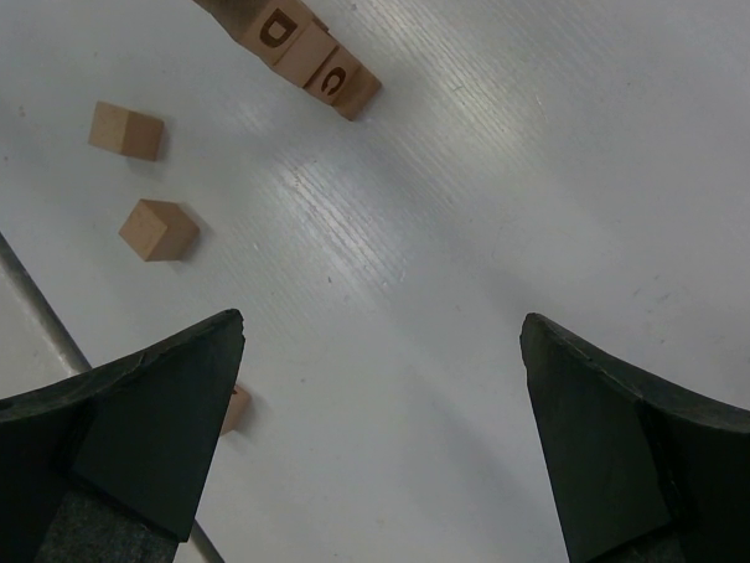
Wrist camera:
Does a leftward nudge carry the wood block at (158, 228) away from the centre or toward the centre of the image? away from the centre
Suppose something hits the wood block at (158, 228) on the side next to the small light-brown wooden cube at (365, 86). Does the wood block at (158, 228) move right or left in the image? left
